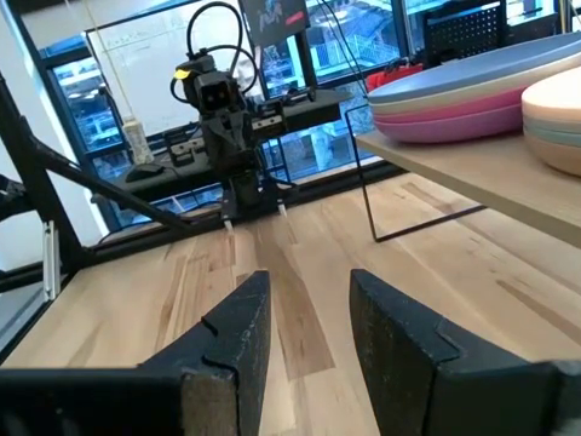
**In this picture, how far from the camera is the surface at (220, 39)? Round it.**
2.8 metres

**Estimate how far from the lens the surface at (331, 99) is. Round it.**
1.1 metres

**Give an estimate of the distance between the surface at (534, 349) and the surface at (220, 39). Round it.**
2.9 metres

